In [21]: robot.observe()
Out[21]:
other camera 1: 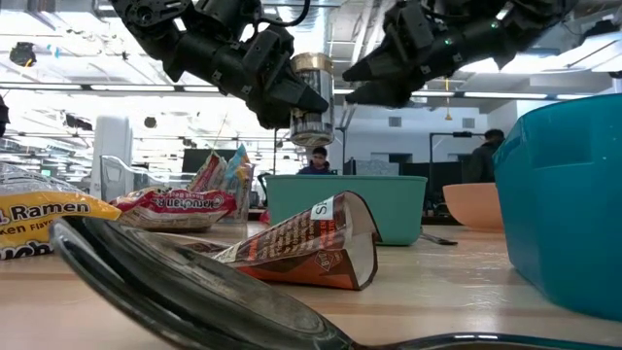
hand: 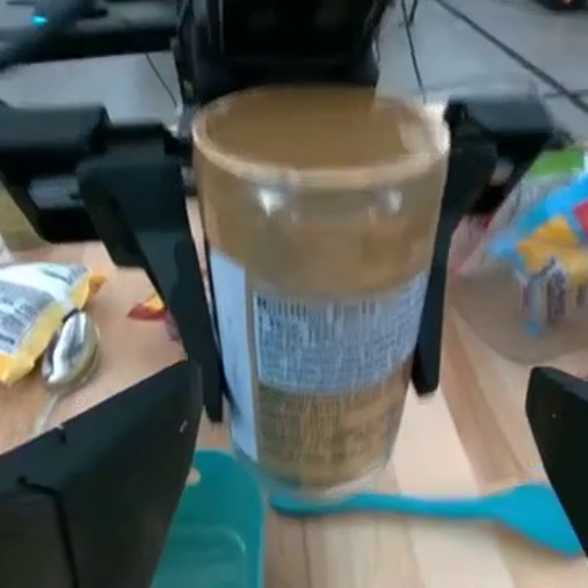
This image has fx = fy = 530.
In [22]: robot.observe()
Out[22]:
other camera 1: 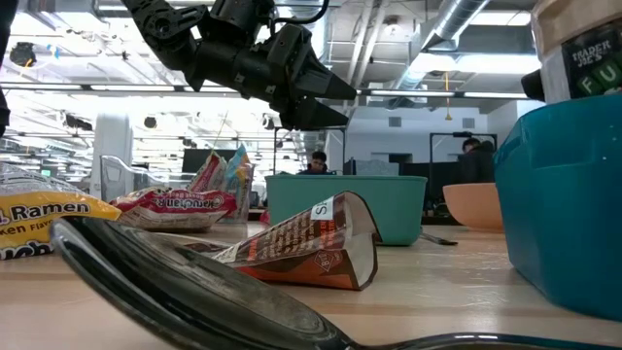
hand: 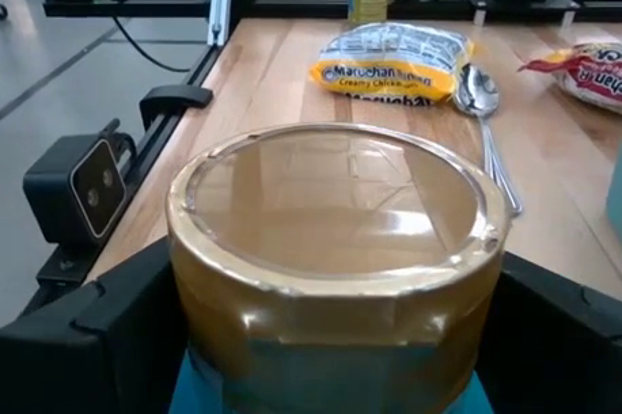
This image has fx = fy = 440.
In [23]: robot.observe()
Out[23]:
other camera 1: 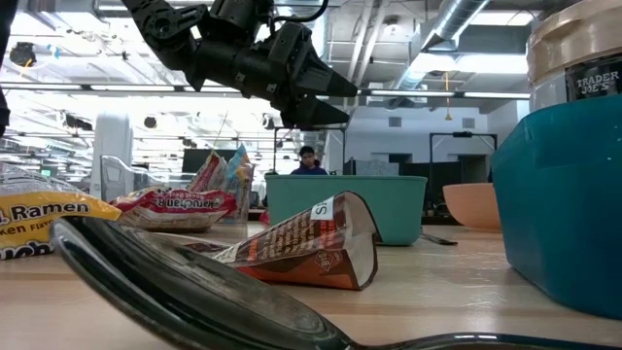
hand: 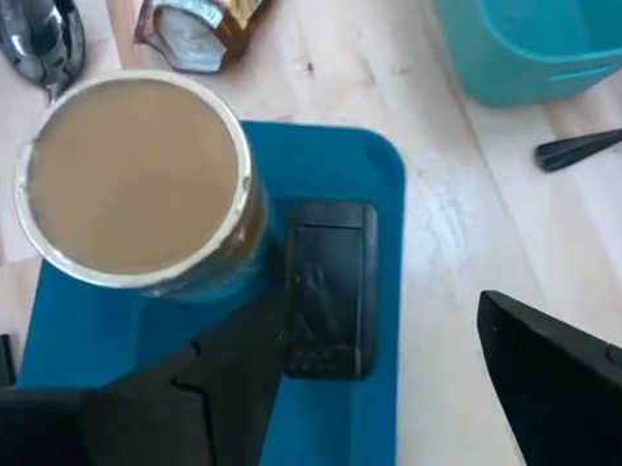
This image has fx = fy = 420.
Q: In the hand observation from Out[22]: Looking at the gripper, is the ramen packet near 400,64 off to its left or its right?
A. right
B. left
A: A.
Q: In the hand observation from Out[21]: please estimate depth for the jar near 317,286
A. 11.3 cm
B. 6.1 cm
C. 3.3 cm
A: A.
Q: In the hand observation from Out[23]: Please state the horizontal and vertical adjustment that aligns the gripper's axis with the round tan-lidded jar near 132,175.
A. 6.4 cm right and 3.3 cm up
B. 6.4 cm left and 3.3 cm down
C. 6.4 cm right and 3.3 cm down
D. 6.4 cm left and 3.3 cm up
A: D.
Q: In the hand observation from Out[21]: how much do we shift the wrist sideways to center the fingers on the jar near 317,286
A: 1.1 cm left
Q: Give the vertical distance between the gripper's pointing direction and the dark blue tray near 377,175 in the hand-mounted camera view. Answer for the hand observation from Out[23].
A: 1.8 cm up
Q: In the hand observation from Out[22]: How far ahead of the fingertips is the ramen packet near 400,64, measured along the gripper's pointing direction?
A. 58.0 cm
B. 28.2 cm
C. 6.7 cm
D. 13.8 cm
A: B.
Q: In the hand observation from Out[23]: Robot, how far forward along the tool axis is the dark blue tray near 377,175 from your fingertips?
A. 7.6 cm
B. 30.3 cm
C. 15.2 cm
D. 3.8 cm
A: A.
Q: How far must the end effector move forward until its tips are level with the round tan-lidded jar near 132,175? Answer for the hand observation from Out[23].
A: 0.9 cm
